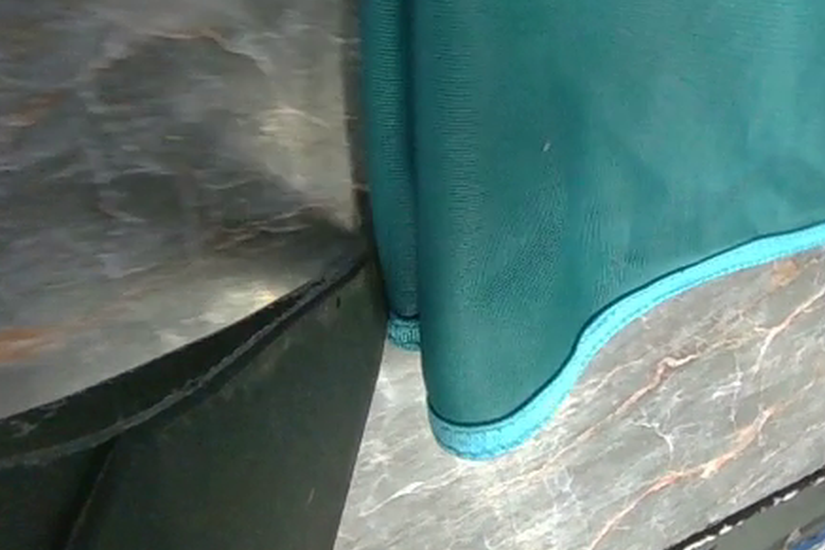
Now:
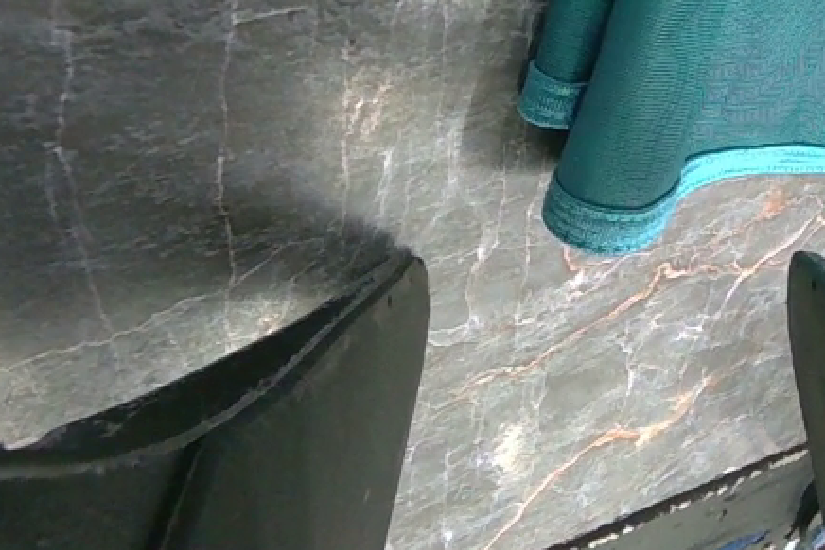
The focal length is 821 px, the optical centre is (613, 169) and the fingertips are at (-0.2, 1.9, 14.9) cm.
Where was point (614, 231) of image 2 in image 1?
[491, 437]
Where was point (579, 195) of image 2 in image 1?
[449, 419]
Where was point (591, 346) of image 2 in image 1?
[608, 435]
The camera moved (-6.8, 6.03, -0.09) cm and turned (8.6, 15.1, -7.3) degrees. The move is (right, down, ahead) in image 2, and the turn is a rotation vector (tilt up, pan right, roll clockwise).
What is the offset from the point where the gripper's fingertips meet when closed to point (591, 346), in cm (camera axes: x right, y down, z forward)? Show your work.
Match in image 1: (608, 435)
Lens distortion: small
Without the rotation = (608, 435) rotated by (-8.6, -15.1, 7.3) degrees = (332, 577)
Shift in x = 332 - 591 = -259 px
Pixels from centre = 332 - 613 = -281 px
Depth = (focal length × move right - pixels from centre × move ahead) / shift = (821 × (-6.8) - (-281) × (-0.09)) / (-259) = (-5582.8 - 25.29) / (-259) = -5608.09 / (-259) = 21.7 cm
Right of the camera = (x - centre x) × depth / focal length = (591 - 613) × 21.7 / 821 = -0.6 cm
Down from the camera = (y - centre y) × depth / focal length = (346 - 169) × 21.7 / 821 = 4.7 cm
Offset = (right, down, depth) - fingertips = (-0.6, 4.7, 21.7) - (-0.2, 1.9, 14.9) = (-0.4, 2.8, 6.8) cm
Between the fingers? no
